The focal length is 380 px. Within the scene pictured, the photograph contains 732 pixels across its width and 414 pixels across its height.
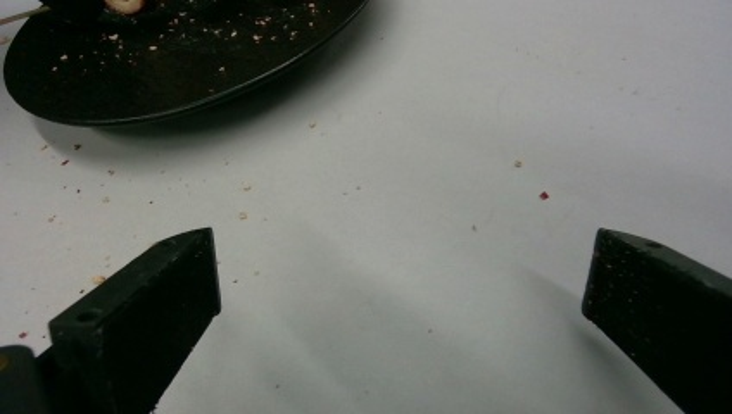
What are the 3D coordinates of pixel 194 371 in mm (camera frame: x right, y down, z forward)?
(-51, 49, 111)

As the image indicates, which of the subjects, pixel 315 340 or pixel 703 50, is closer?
pixel 315 340

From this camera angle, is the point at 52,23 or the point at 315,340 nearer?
the point at 315,340

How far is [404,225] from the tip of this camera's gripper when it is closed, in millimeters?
16

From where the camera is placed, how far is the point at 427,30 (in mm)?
189

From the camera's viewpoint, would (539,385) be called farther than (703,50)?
No

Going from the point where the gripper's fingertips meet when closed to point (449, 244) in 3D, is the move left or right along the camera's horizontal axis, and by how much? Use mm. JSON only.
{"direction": "right", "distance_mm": 19}

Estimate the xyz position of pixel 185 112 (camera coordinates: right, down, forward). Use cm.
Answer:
(-7.1, -3.7, 14.7)

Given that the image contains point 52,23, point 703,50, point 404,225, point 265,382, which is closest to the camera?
point 265,382

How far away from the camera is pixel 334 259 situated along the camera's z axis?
0.125 metres

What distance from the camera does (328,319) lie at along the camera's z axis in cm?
11.4

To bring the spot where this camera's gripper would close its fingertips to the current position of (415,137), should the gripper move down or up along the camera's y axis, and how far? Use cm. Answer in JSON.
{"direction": "up", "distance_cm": 3.4}

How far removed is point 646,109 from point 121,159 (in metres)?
0.219

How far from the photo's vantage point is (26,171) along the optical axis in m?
0.176

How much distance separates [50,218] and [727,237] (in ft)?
0.795

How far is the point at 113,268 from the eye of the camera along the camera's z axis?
0.137 metres

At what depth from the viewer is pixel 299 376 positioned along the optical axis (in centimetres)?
10.6

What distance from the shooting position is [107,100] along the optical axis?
16.8 cm

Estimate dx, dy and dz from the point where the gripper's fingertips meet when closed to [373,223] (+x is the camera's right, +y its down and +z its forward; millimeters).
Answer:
(-6, -1, 18)

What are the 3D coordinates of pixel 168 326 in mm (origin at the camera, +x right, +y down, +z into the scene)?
(-36, 22, 68)

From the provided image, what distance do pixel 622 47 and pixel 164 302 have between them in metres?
0.193

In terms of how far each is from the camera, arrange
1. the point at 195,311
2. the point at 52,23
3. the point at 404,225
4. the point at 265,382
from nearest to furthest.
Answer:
the point at 195,311 → the point at 265,382 → the point at 404,225 → the point at 52,23

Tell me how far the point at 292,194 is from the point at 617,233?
0.343 feet

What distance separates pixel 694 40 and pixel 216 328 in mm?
216

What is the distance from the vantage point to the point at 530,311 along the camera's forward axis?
106mm

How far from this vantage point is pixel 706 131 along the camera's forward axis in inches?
5.08

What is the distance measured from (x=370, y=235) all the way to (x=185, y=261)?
0.214 ft
